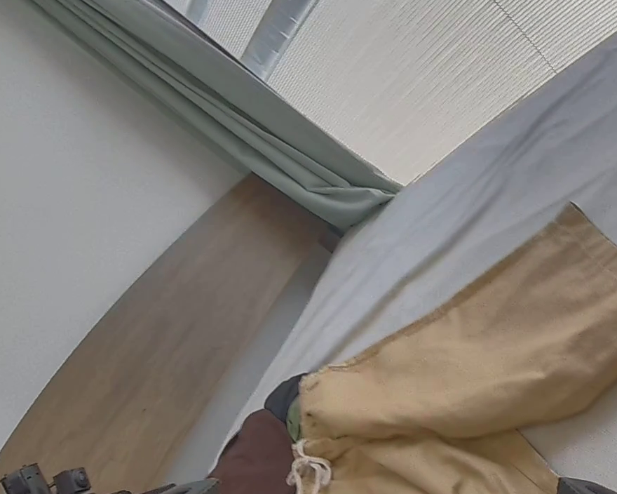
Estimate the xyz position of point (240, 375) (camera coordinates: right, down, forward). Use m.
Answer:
(-0.223, 0.390, 1.100)

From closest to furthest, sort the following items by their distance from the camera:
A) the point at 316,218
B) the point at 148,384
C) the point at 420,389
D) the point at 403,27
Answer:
the point at 420,389 < the point at 148,384 < the point at 403,27 < the point at 316,218

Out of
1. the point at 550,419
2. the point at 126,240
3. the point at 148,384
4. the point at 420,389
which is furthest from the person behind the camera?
the point at 126,240

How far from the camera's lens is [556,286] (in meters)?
0.297

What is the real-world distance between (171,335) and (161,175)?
63.7 cm

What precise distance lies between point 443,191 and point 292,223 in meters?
0.742

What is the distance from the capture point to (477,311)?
0.385 metres

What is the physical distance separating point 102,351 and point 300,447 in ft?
2.506

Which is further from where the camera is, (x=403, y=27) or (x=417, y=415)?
(x=403, y=27)

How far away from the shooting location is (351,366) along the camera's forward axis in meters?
0.546

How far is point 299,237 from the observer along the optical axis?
1.463 metres

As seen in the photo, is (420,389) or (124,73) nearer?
(420,389)

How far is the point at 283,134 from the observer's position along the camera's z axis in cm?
134.0

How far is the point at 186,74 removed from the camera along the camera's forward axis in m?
1.353

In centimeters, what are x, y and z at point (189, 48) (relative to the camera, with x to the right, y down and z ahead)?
(-45.6, -73.2, 128.5)

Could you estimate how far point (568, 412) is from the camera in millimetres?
185

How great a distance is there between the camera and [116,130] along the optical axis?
4.574 ft

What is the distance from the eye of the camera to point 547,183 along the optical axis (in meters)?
0.447

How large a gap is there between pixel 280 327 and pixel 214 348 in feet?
0.835

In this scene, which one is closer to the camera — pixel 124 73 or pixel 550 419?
pixel 550 419

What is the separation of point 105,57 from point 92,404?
136.1 cm

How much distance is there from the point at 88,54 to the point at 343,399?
1.880m

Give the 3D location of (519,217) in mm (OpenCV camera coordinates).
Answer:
(290, -49, 455)
